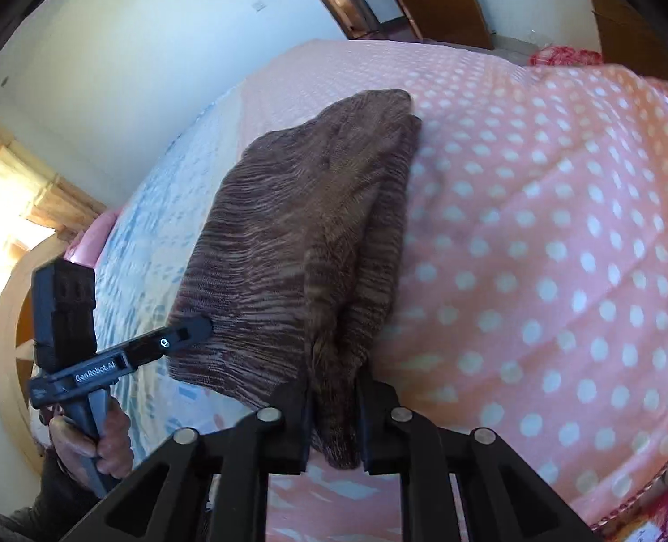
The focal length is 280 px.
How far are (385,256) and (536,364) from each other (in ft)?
0.309

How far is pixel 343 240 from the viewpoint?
0.447ft

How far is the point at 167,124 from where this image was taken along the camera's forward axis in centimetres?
179.3

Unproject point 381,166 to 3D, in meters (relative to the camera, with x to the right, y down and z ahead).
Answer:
(0.030, -0.067, 0.166)

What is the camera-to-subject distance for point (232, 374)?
0.152 metres

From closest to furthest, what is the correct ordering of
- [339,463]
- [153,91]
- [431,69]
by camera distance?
[339,463]
[431,69]
[153,91]

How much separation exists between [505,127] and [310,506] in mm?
307

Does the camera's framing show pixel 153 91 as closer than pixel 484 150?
No

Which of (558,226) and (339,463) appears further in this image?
(558,226)

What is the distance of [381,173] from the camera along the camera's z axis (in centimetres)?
16.4

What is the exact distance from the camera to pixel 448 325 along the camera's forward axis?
129 mm

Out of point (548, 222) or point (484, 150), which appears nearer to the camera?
point (548, 222)

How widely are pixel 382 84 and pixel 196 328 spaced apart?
1.265ft

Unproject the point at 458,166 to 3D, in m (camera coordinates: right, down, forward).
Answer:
(0.092, -0.079, 0.180)

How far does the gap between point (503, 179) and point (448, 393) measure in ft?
0.467

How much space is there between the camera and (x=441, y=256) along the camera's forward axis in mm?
150

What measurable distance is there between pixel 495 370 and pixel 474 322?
0.088 ft

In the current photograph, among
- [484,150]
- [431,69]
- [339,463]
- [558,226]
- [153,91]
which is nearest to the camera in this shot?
[339,463]

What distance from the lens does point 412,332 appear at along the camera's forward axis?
5.42 inches

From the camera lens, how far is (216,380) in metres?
0.161

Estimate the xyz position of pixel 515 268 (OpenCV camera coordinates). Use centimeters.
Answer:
(9.5, -0.3, 12.3)

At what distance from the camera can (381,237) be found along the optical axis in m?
0.144

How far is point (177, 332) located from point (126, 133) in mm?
2624
